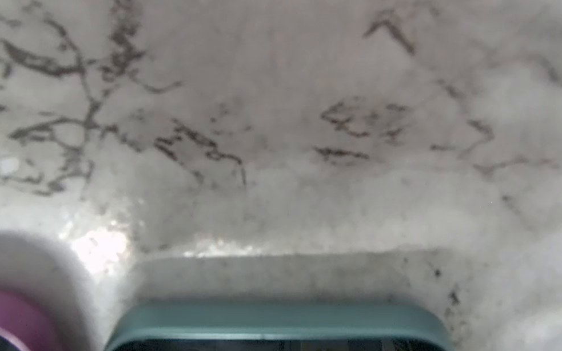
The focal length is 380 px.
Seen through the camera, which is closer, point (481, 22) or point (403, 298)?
point (481, 22)

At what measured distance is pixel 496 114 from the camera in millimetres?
57

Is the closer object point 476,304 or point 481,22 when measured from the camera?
point 481,22

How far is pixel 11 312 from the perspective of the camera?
7.1cm

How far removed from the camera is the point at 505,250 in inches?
2.67

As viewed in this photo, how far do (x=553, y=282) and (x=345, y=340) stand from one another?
41 millimetres

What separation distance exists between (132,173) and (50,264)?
0.025 metres

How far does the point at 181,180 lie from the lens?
63 mm

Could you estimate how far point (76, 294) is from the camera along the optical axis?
73mm

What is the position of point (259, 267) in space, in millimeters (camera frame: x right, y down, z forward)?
(-4, 16, 70)

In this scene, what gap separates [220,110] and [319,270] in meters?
0.032

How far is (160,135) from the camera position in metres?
0.060

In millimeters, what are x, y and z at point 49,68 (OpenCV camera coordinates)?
(-33, -14, 55)

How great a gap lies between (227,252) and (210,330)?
0.013 m

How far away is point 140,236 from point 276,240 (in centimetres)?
2.4

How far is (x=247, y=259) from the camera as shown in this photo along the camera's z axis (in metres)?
0.069

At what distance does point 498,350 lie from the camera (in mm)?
79

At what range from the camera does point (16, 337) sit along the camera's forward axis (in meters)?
0.070

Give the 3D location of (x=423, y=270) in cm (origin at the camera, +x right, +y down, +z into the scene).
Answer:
(2.6, 1.6, 7.0)
